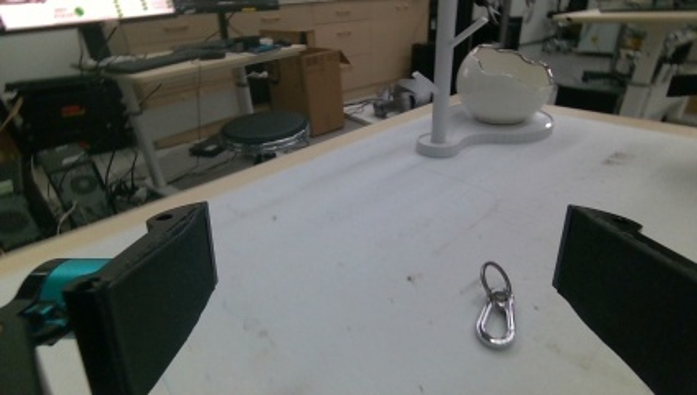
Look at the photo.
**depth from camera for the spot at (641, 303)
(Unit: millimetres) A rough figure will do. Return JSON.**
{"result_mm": 68}

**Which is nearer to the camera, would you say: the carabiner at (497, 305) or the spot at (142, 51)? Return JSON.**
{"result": "carabiner at (497, 305)"}

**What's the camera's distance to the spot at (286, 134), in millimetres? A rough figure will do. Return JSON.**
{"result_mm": 1166}

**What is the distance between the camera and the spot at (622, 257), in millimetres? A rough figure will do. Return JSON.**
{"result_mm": 72}

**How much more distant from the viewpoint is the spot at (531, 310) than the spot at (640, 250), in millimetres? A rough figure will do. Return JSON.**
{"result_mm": 177}

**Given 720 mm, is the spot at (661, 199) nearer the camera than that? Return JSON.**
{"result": true}

